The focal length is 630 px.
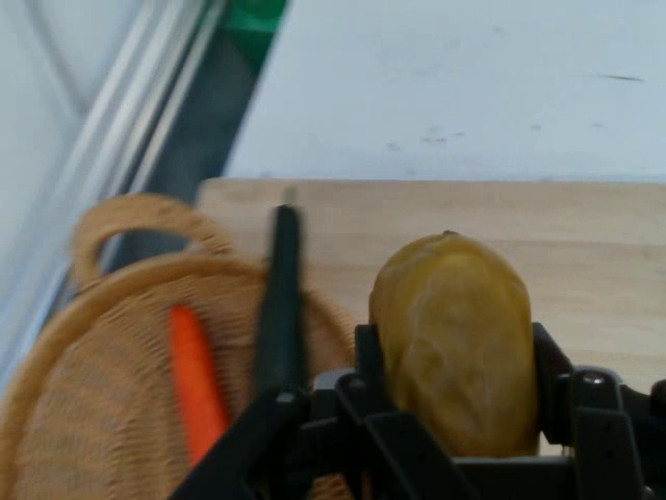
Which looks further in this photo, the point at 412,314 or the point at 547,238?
the point at 547,238

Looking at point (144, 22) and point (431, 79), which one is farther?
point (144, 22)

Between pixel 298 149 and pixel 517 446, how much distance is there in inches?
16.21

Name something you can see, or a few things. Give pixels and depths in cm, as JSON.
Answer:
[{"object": "yellow-brown potato", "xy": [453, 338], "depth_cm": 15.4}, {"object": "orange carrot", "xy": [195, 380], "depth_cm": 41.1}]

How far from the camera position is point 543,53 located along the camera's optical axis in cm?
50.0

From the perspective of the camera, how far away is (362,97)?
0.534 metres

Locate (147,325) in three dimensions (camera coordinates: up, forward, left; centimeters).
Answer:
(-5.3, 43.9, 12.9)

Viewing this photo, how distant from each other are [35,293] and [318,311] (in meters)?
0.301

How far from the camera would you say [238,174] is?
0.538m

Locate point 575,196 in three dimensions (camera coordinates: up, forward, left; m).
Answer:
(0.037, 0.442, -0.169)

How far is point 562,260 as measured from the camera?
428mm

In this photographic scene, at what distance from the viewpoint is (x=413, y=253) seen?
0.175 m

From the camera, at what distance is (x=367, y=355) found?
158 mm

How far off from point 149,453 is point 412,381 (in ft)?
1.117

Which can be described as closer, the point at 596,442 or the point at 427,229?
the point at 596,442

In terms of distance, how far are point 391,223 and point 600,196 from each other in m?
0.146

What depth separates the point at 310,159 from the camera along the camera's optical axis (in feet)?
1.724

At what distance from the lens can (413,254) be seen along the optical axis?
0.573ft
